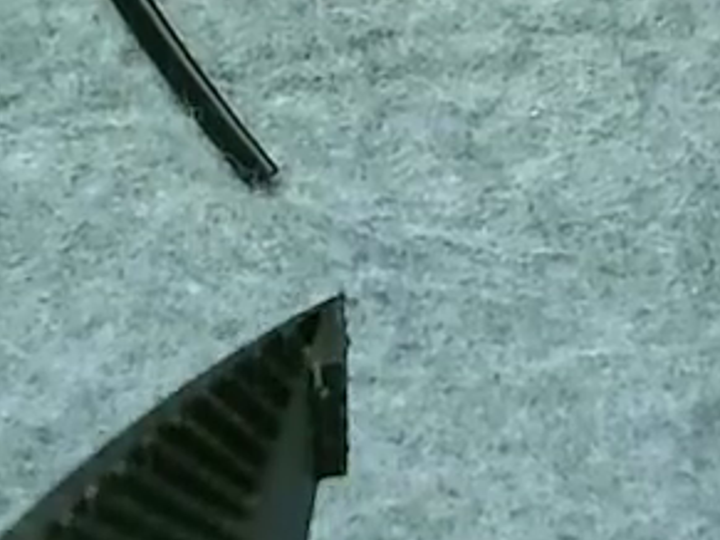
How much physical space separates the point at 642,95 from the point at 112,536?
0.095 metres

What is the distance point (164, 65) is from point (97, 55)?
1.0cm

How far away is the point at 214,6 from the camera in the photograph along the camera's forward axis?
15.4 centimetres

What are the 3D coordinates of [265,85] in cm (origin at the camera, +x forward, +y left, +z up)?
(15.3, 1.3, 2.5)

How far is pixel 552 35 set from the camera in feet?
0.503

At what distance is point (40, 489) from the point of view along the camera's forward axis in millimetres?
152

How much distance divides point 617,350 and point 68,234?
0.249ft

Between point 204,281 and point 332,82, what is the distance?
0.106ft

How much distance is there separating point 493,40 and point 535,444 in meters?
0.056

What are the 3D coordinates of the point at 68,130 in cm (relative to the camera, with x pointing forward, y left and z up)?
(15.3, 4.0, 1.9)

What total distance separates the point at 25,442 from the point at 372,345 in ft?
0.154

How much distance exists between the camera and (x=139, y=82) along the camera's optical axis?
0.504ft

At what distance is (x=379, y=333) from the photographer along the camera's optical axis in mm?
152

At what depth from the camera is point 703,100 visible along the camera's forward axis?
15.3cm

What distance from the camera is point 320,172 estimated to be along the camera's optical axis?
0.153 meters

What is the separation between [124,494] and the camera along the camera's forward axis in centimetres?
10.0

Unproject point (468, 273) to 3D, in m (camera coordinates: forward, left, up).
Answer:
(0.152, -0.015, -0.001)

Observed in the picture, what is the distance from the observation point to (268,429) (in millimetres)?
111
